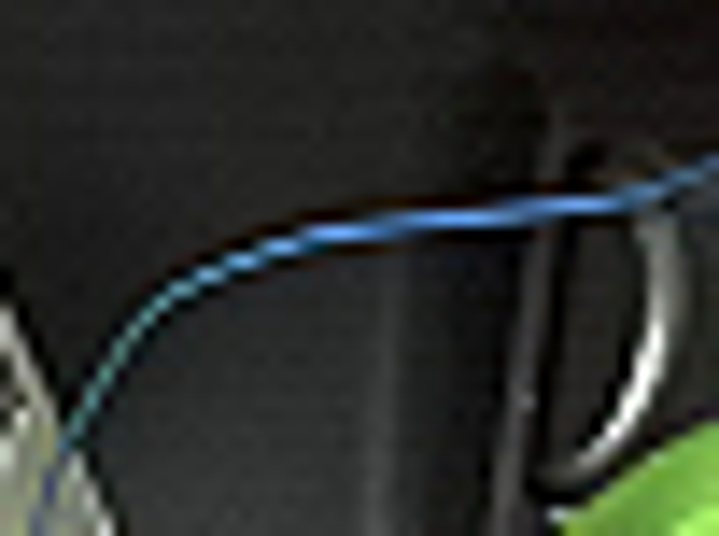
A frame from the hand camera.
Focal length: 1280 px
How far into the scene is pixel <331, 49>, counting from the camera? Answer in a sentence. That's 46.0 cm.
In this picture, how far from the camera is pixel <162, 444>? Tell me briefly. About 41.2 cm.
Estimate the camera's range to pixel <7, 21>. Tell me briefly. 41.7 cm or so.
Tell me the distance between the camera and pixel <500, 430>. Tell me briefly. 43.3 cm from the camera.
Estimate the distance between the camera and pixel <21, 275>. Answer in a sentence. I'd estimate 40.2 cm.
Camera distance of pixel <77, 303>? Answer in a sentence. It's roughly 40.8 cm from the lens.
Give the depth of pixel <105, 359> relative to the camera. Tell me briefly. Roughly 40.8 cm.
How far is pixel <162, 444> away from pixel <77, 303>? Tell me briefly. approx 5.4 cm
